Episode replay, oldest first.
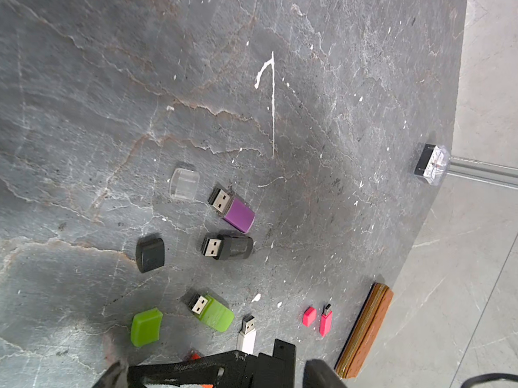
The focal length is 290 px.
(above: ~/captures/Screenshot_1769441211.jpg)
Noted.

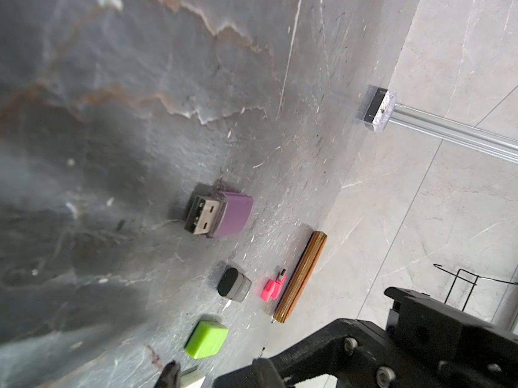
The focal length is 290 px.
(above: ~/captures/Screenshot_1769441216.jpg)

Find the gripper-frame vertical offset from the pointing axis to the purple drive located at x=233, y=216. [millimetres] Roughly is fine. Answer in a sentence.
The gripper's vertical error to the purple drive located at x=233, y=216, expressed in its own frame, is 34 millimetres up.
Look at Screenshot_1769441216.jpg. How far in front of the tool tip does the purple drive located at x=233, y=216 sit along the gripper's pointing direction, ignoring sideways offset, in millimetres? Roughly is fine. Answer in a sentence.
Counting only the direction the gripper points, the purple drive located at x=233, y=216 is ahead of the jaw tips by 45 millimetres.
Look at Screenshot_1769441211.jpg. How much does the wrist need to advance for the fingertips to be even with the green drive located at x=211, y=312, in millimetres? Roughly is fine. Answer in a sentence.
The green drive located at x=211, y=312 lies ahead of the gripper tips, along the gripper axis, by 103 millimetres.
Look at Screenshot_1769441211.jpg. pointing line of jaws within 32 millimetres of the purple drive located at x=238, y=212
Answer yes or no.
yes
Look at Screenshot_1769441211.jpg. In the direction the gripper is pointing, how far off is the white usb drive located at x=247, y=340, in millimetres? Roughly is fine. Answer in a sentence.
In the gripper's forward direction, the gap from the tips to the white usb drive located at x=247, y=340 measures 137 millimetres.
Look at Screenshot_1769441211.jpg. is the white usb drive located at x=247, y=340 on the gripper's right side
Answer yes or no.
yes
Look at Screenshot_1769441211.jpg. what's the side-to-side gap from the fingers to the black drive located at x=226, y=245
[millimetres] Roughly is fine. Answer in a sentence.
To line the gripper up with the black drive located at x=226, y=245, it needs to move 6 millimetres to the right.
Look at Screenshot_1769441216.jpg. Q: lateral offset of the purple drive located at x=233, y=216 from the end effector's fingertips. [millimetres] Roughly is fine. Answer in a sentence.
Seen from the wrist camera, the purple drive located at x=233, y=216 is offset from the fingertips by 6 millimetres to the right.
